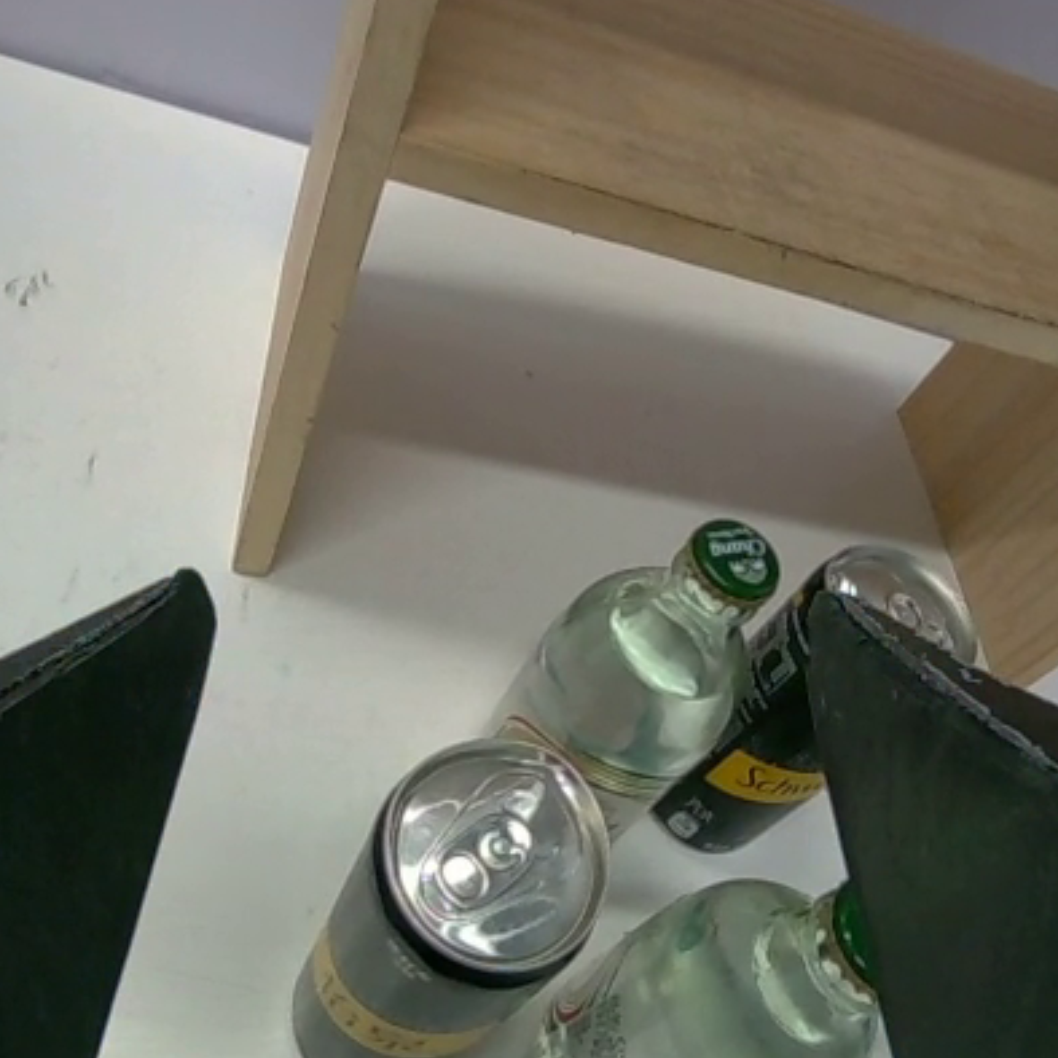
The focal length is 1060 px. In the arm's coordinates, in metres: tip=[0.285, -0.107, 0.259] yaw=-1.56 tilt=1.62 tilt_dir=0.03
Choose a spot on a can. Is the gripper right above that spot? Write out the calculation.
Can: at (471, 900)
Spot straight below the gripper: (232, 1050)
Gap right in the image ≈ 0.030 m
Gap up in the image ≈ 0.001 m
Image right, in the arm's axes = (cos(yaw), sin(yaw)) = (cos(-1.56), sin(-1.56)) = (0.011, -1.000)
Image up, in the arm's axes = (-sin(yaw), cos(yaw)) = (1.000, 0.011)
Move = gap right × image right + gap up × image up = 0.030 × (0.011, -1.000) + 0.001 × (1.000, 0.011) = (0.001, -0.030) m
Goal = tip + move = (0.285, -0.107) + (0.001, -0.030) = (0.286, -0.137) m
Length of the move = √(0.001² + (-0.030)²) = 0.030 m
Lined up (within 0.02 m)? 0.030 ≥ 0.02, so no
